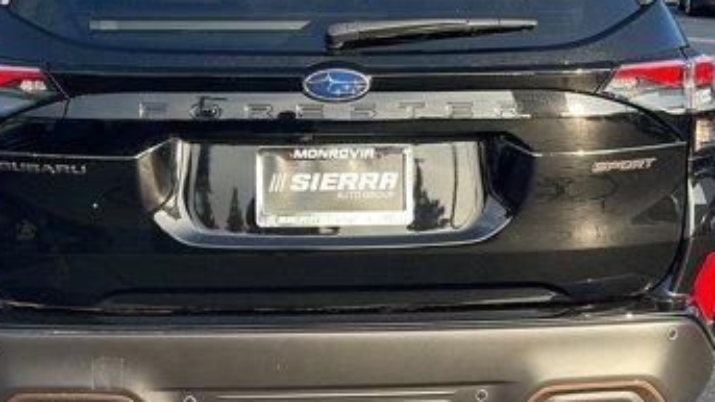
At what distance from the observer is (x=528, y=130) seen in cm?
247

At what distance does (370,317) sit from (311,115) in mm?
485

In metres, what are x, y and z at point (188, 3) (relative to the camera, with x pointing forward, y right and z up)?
(2.56, -0.40, 0.47)

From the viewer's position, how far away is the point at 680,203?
2.61 meters

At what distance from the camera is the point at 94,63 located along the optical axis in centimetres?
241

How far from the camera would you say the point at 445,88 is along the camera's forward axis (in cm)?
243

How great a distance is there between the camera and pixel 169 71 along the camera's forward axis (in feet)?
7.87

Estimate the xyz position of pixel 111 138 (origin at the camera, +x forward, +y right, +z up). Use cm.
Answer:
(241, -55, 14)

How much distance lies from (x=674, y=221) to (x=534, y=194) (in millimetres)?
370

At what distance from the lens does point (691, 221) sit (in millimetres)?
2620

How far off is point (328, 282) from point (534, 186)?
524 millimetres

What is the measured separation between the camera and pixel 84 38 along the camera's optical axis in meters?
2.47

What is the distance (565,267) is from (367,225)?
0.47 metres

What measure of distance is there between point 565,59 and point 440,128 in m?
0.34

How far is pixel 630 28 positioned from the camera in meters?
2.61

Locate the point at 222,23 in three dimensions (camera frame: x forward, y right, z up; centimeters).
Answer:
(251, -32, 42)

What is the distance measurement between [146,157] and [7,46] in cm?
43

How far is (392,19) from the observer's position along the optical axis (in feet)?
8.21
